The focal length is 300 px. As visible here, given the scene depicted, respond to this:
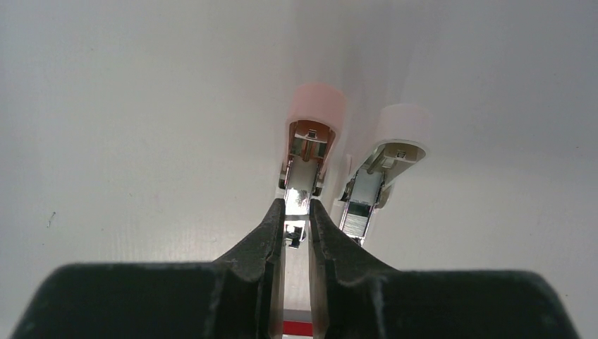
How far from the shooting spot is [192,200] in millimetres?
191

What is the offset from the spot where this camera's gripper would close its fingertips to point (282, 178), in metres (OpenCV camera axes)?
(-0.008, -0.013, 0.013)

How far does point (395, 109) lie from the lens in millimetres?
113

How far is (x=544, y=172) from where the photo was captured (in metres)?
0.178

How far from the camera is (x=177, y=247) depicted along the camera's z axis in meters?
0.198

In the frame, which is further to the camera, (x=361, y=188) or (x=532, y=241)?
(x=532, y=241)

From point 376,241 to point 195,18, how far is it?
0.170 metres

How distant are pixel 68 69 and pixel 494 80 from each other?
0.808 feet

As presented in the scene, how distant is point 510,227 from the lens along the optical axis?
186mm

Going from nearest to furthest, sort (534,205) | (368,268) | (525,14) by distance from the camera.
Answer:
(368,268) → (525,14) → (534,205)

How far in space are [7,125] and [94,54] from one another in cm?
7.3

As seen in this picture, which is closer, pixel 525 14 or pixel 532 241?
pixel 525 14

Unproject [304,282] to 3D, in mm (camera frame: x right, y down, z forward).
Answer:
(2, 75, 200)

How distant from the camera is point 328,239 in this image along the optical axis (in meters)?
0.093

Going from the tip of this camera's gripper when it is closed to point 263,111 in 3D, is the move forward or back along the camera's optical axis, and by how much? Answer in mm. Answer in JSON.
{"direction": "forward", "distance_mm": 28}

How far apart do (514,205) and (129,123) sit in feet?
0.784

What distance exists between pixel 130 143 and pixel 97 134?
0.021m

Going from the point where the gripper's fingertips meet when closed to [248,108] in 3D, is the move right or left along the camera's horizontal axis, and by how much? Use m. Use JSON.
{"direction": "left", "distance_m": 0.029}

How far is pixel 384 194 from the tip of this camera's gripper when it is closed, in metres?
0.049

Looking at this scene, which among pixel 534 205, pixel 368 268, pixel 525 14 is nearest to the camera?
pixel 368 268

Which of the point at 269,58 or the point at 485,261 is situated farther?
the point at 485,261

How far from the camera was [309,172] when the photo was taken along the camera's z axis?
0.511 feet

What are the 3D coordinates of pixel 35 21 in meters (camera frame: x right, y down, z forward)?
(-0.152, -0.084, 0.172)

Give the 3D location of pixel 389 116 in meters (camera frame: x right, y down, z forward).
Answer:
(0.033, -0.020, 0.113)

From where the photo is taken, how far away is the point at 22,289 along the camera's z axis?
20.9 cm

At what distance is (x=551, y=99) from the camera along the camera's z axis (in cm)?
17.0

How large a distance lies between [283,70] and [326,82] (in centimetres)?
2.6
